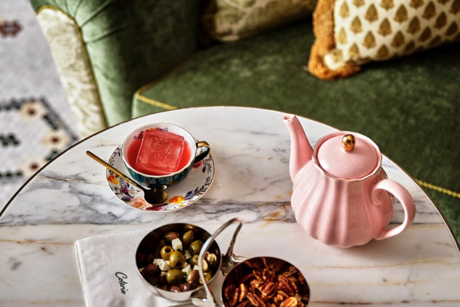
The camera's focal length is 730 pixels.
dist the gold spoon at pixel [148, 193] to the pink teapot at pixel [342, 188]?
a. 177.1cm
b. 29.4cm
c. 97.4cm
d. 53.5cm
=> b
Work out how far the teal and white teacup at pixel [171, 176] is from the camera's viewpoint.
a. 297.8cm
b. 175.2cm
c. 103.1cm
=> c
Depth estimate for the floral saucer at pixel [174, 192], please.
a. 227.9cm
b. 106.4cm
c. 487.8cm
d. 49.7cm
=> b
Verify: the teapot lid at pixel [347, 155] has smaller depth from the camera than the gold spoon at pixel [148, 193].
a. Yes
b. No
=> a
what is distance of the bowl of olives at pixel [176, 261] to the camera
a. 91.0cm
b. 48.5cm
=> a
